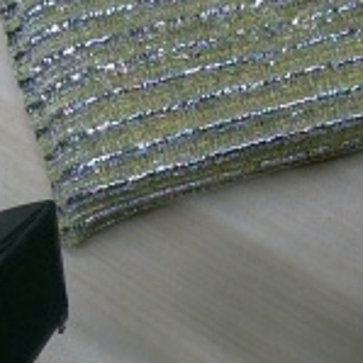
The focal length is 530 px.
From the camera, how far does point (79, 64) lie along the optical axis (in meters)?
0.14

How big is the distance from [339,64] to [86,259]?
0.08 m

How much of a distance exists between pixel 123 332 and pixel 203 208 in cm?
3.5

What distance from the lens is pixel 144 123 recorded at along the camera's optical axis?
130 mm

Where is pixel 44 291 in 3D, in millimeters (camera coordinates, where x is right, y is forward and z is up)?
(-20, 84, -17)

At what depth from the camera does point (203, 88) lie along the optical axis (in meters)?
0.13

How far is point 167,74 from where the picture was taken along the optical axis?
0.13 meters

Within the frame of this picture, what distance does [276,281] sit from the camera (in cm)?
12.6

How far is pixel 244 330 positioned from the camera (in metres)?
0.12

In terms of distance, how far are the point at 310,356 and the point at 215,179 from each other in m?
0.05

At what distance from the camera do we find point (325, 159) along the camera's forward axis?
129 millimetres

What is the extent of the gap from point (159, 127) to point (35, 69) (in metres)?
0.04

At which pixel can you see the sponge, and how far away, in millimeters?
[264,42], 131 millimeters

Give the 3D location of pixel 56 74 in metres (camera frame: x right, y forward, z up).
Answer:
(-0.030, 0.139, 0.027)

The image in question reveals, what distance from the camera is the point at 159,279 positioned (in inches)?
5.12
